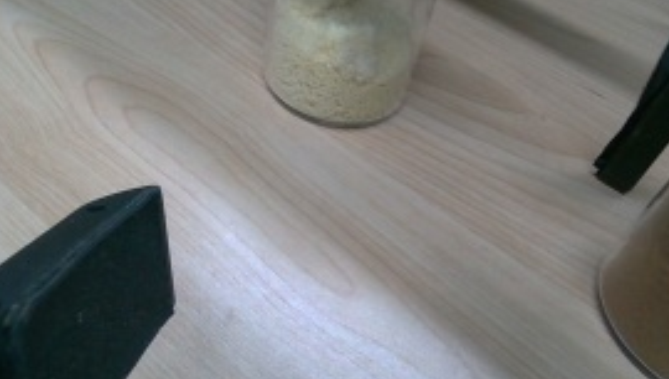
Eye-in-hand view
How far off is the spot at x=152, y=107 from whoever took this picture?
About 19.6 cm
Give me the depth of the spot at x=100, y=348.
About 7.2 cm
Depth comparison between the spot at x=610, y=50 and the spot at x=593, y=204: which is farther?
The spot at x=610, y=50
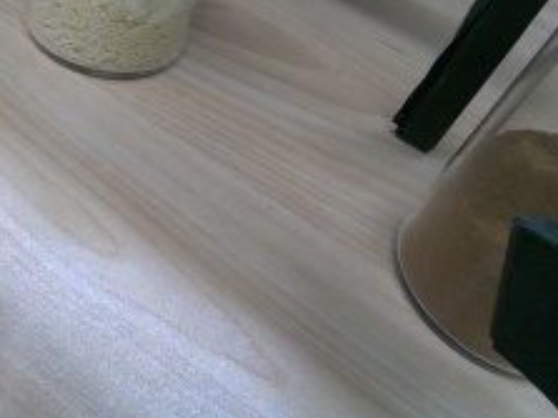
How far off is the spot at x=314, y=6 from whoever took this picture?
About 25.7 cm
Give me the depth of the spot at x=263, y=266.
About 14.7 cm
Depth comparison between the spot at x=196, y=18 and the spot at x=71, y=63: which is farther?
The spot at x=196, y=18
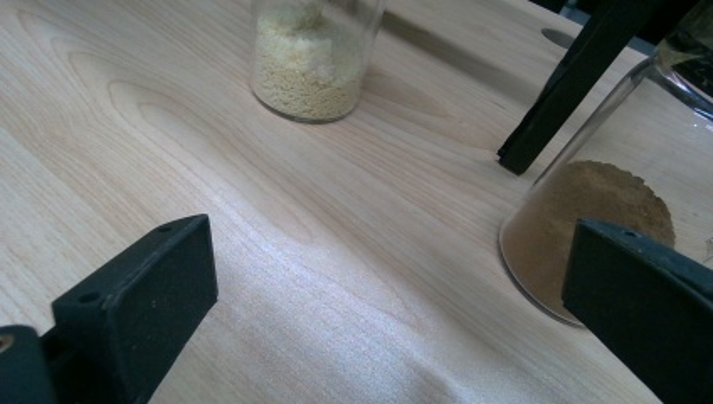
How far off is the spot at x=303, y=21 from whoever took this picture?
About 14.9 cm
Give me the depth of the spot at x=493, y=66.
About 28.3 cm
Depth comparison between the spot at x=96, y=261 and the spot at x=338, y=79: which is farther?
The spot at x=338, y=79
